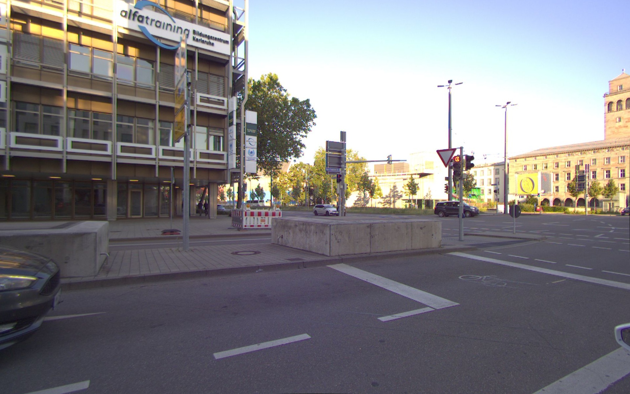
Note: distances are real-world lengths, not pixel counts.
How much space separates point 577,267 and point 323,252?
567cm

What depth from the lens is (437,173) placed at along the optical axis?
260ft

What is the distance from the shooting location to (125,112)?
868 inches

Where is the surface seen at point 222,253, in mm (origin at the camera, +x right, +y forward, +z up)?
(-2342, 7955, -1276)

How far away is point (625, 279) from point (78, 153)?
24.9m

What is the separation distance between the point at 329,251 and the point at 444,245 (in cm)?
381

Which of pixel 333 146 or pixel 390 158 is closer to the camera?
pixel 333 146

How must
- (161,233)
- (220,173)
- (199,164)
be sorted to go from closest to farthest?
(161,233) → (199,164) → (220,173)

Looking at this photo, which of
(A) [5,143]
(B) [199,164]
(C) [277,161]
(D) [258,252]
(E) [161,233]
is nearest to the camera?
(D) [258,252]

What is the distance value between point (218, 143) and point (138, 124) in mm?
6315

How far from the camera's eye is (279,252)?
7.97 meters

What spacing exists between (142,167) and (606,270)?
80.4 feet

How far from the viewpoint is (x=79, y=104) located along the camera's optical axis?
20616mm

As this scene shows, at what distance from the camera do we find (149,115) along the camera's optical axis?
22.9 metres

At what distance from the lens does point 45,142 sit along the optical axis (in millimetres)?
19705

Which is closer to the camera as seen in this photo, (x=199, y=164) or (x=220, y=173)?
(x=199, y=164)

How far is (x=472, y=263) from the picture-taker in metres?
7.41

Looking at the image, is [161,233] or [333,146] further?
[333,146]

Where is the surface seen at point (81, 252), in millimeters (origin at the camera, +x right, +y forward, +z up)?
(-3873, 5294, -833)

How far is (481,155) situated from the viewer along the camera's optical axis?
41263mm

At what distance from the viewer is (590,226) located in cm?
1801

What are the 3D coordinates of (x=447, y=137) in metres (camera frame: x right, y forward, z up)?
(14.68, 36.61, 6.77)

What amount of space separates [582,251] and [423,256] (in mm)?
5080
